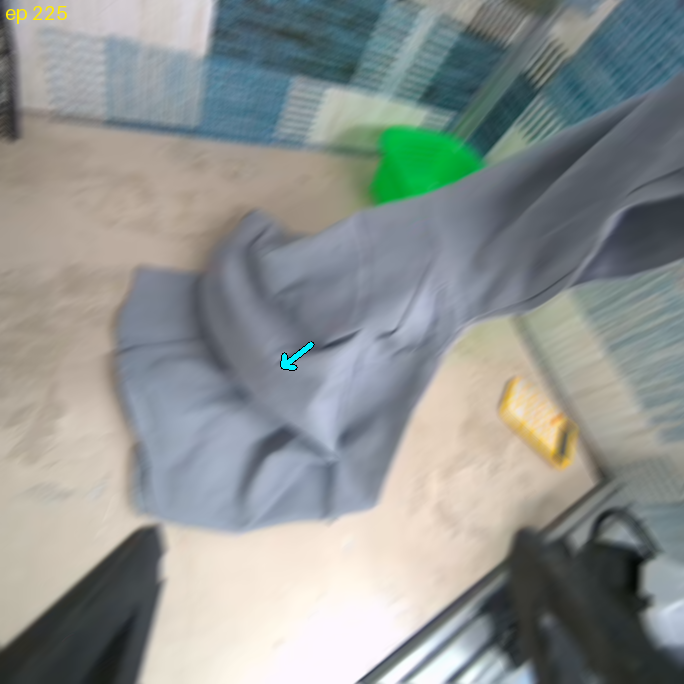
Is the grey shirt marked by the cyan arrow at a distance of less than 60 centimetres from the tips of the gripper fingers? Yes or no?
Yes.
